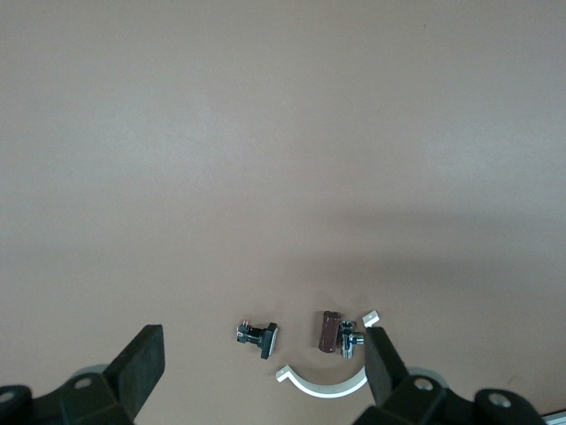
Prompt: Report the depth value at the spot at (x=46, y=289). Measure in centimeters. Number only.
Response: 57.5

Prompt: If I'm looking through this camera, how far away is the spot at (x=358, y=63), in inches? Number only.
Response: 20.7

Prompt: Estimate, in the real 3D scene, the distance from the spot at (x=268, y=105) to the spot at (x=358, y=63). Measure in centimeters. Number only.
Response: 15.3

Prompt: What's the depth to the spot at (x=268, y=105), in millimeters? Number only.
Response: 534

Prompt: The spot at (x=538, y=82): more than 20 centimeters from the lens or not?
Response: Yes

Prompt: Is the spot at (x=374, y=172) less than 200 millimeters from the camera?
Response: No

